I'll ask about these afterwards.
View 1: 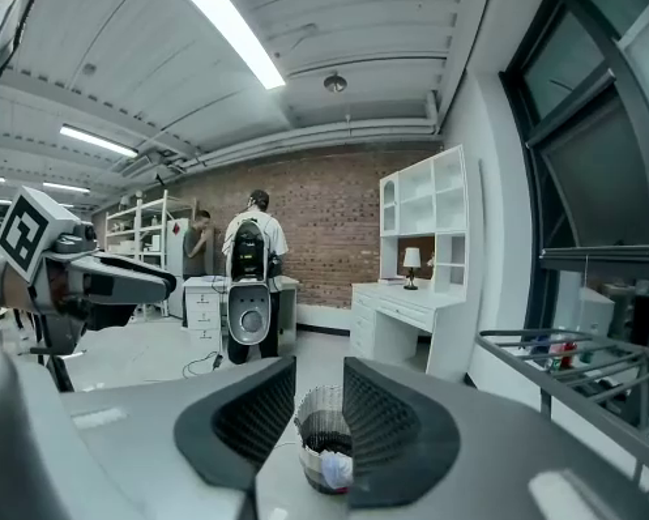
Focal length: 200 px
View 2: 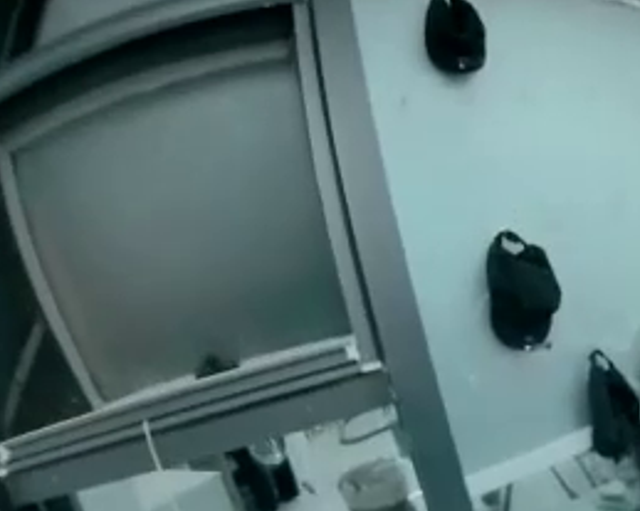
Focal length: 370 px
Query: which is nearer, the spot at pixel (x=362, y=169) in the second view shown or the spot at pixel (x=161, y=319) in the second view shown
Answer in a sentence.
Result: The spot at pixel (x=362, y=169) in the second view shown sits closer.
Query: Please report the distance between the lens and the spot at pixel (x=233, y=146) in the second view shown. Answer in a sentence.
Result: The camera is 3.0 feet from the spot at pixel (x=233, y=146) in the second view shown.
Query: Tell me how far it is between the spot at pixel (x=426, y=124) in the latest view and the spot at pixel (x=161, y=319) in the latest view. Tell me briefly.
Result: Approximately 2.5 feet.
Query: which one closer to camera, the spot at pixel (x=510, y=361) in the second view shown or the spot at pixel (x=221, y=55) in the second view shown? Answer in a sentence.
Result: The spot at pixel (x=510, y=361) in the second view shown is nearer.
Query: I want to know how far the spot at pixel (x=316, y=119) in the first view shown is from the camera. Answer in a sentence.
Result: The spot at pixel (x=316, y=119) in the first view shown sits about 7.6 feet away.
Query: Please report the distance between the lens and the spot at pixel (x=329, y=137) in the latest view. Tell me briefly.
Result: Estimated at 2.3 feet.
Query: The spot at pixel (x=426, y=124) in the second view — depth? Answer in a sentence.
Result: That's 2.6 feet.
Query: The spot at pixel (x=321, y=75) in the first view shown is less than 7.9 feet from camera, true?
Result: Yes.
